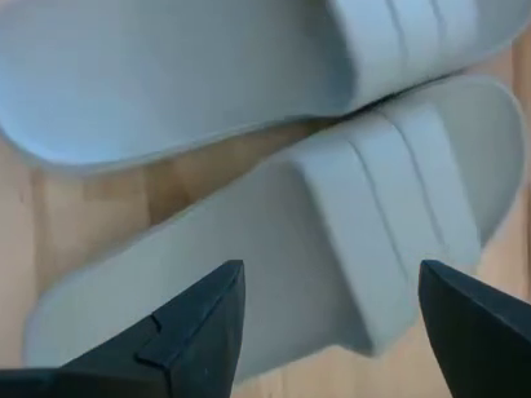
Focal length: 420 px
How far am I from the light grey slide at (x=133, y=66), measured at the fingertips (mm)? 145 mm
